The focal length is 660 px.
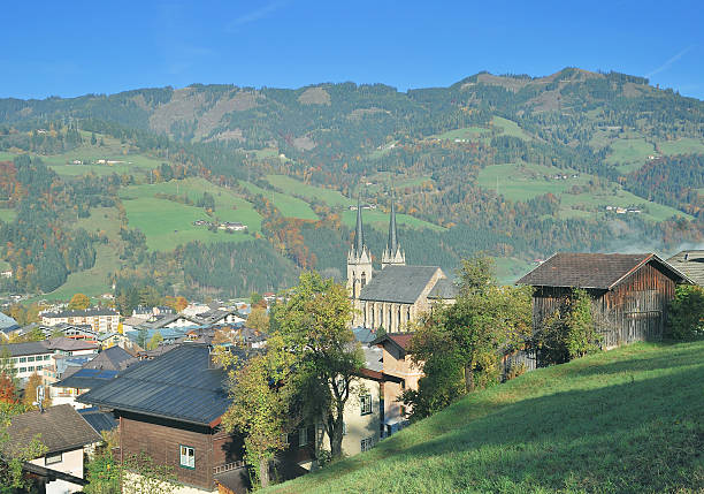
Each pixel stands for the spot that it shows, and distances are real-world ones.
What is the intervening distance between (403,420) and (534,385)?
12.1m

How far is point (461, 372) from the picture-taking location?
102ft

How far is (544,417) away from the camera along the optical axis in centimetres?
1844

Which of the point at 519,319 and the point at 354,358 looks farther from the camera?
the point at 519,319

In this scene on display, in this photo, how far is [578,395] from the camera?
20516mm

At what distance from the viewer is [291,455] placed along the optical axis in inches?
1200

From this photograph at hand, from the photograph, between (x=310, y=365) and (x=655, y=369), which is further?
(x=310, y=365)

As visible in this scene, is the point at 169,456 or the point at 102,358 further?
the point at 102,358

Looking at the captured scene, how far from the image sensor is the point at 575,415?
57.8 feet

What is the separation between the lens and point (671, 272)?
34.6m

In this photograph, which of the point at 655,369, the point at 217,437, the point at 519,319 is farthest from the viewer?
the point at 519,319

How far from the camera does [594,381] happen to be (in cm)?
2266

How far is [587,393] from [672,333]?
52.6 feet

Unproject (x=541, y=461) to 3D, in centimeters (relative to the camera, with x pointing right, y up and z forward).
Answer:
(396, -447, 1389)

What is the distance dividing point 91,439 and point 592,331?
1032 inches

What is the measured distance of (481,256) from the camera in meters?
36.2

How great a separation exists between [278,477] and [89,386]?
124 feet

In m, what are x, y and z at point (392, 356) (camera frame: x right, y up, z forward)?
(2.32, -6.22, 37.78)

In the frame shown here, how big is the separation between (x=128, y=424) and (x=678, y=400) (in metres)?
22.6

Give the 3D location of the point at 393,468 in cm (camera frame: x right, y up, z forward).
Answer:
(110, -578, 1739)

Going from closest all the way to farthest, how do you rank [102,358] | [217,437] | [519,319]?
[217,437] → [519,319] → [102,358]

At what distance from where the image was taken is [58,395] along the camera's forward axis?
6806 centimetres

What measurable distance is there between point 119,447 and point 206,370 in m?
5.49
